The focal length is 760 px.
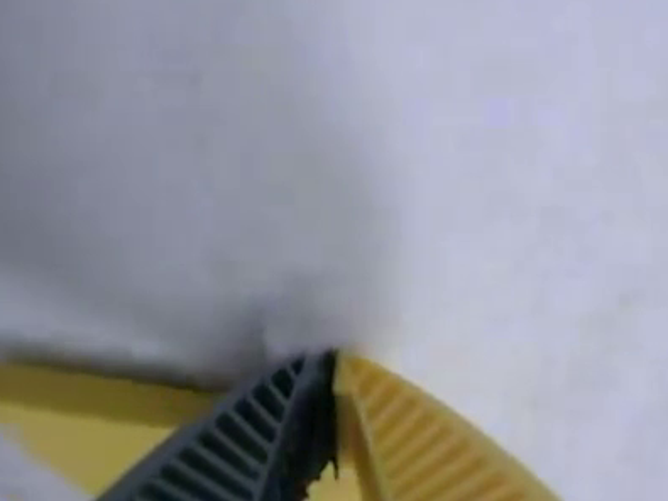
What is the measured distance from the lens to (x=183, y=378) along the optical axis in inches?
4.88

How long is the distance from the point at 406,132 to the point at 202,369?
2.07 inches

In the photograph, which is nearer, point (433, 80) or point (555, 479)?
point (433, 80)

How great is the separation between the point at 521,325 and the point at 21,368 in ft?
0.259

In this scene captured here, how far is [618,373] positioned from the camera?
11.6cm

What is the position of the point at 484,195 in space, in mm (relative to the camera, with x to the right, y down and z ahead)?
(20, -7, 100)

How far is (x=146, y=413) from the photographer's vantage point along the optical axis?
0.122 metres

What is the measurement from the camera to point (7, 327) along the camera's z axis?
0.122m

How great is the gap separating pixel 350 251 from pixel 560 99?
0.114 ft

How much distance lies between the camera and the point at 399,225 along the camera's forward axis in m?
0.103

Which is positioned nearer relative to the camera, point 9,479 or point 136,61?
point 136,61

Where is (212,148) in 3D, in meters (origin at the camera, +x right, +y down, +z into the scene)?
(-0.016, -0.013, 0.099)

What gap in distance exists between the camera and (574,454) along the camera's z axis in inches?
4.99

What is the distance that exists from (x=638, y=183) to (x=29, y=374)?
96 mm

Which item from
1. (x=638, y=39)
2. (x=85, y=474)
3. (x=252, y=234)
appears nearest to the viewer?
(x=638, y=39)

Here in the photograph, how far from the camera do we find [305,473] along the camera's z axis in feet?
0.356

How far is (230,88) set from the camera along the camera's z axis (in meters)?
0.094

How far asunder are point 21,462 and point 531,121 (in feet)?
0.350

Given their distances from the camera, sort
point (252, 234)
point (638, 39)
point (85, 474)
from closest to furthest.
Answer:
point (638, 39)
point (252, 234)
point (85, 474)

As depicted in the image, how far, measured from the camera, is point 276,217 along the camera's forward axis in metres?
0.104

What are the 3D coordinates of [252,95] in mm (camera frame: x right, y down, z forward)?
(-10, -19, 94)

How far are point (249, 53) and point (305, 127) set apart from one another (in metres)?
0.011

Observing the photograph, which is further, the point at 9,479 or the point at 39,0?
the point at 9,479
